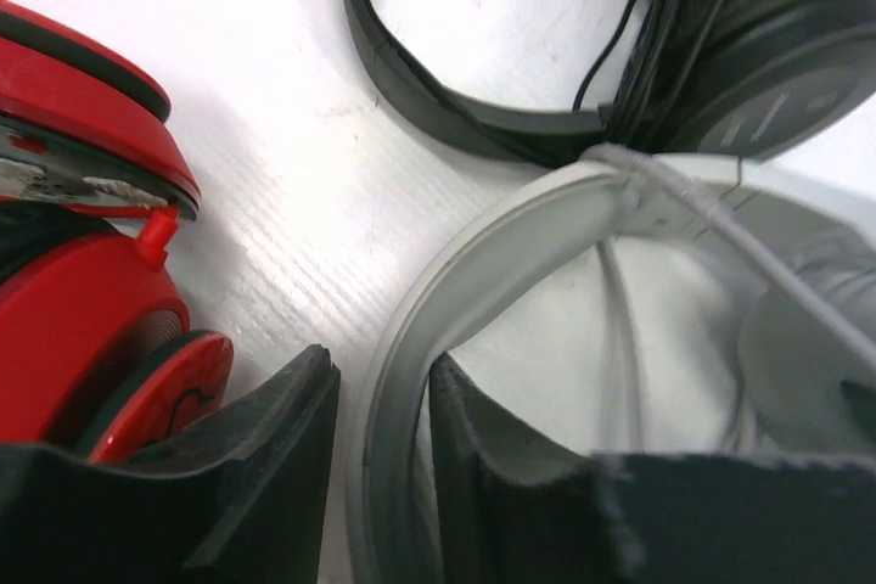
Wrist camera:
Q: Which side would I find the red-and-black headset at <45, 349> on relative to my fingers, left or right?
1) right
2) left
A: 2
Q: From this vantage point, how far off is the red-and-black headset at <45, 349>?
1) 87 mm
2) 672 mm
3) 173 mm
4) 341 mm
A: 1
